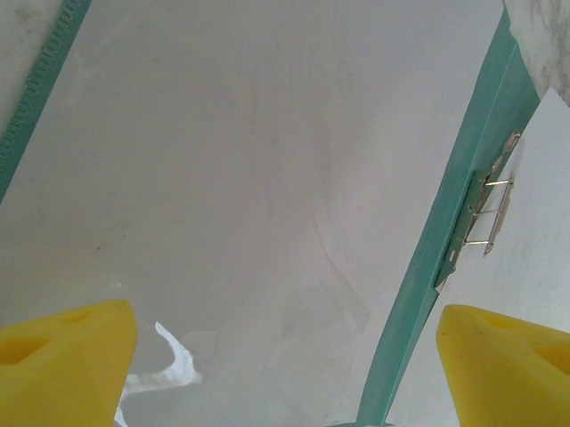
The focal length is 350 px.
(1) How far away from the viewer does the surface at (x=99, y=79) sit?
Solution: 100 mm
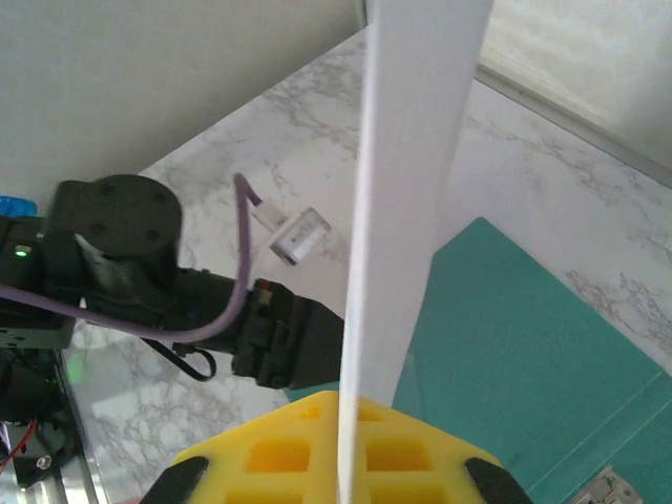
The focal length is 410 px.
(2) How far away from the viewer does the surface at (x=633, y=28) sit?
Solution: 431 mm
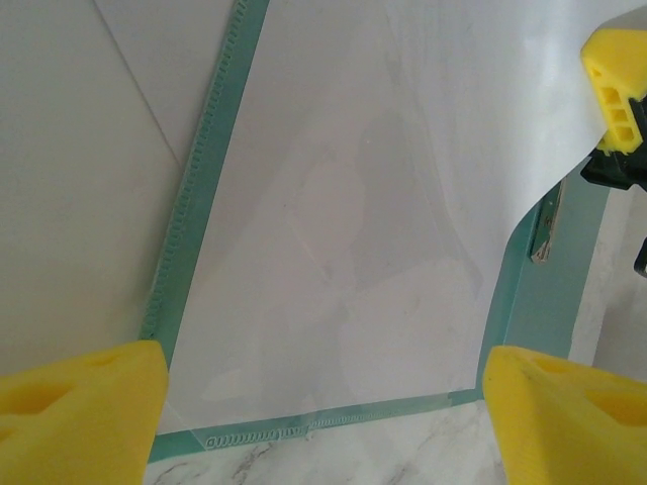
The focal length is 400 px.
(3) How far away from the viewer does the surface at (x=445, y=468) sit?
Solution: 255 mm
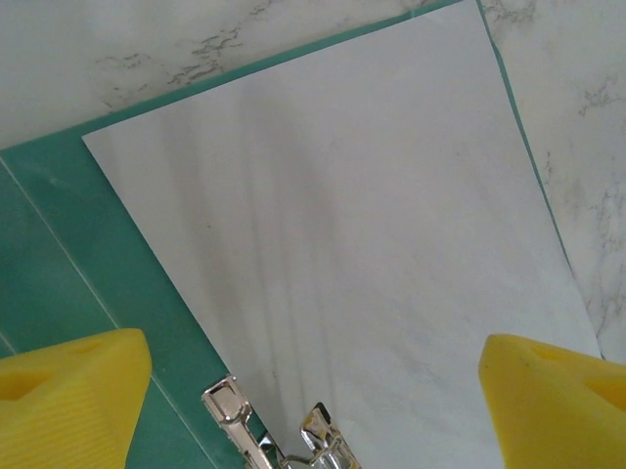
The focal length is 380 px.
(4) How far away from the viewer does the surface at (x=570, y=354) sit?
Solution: 79 mm
